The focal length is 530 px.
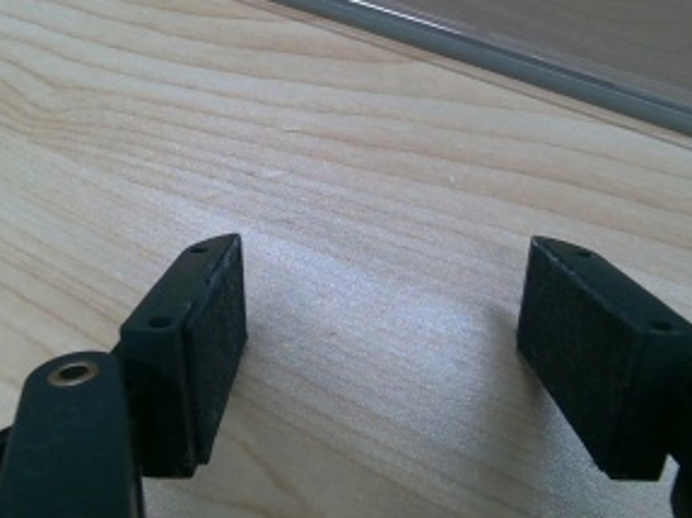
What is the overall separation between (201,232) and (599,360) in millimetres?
84

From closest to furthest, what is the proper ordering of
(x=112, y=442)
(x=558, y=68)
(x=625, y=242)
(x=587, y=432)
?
(x=112, y=442)
(x=587, y=432)
(x=625, y=242)
(x=558, y=68)

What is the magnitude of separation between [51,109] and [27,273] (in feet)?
0.16

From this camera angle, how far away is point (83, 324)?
107mm

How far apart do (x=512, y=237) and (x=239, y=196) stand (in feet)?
0.21

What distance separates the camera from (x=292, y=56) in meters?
0.15

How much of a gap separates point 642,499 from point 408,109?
100 mm

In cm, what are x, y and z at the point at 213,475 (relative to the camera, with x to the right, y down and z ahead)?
(-2.4, 3.9, 9.3)

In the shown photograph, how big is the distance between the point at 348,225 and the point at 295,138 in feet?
0.10

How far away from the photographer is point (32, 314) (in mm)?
108

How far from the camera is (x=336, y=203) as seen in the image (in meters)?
0.12

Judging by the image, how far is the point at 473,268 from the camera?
0.11 meters

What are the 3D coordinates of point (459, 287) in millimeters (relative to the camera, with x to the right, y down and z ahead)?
(24, 6, 112)

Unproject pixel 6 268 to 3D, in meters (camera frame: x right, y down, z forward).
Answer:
(-0.074, 0.002, 0.113)

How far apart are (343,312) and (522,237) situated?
0.144 ft

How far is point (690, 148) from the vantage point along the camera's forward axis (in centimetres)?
13.1

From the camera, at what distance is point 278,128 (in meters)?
0.13

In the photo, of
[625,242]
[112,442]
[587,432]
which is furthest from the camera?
[625,242]

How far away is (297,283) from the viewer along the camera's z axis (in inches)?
4.41

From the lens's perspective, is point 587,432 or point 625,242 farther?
point 625,242

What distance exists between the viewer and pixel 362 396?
0.10m

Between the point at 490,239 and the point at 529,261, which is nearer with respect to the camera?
the point at 529,261

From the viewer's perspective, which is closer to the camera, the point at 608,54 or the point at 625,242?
the point at 625,242
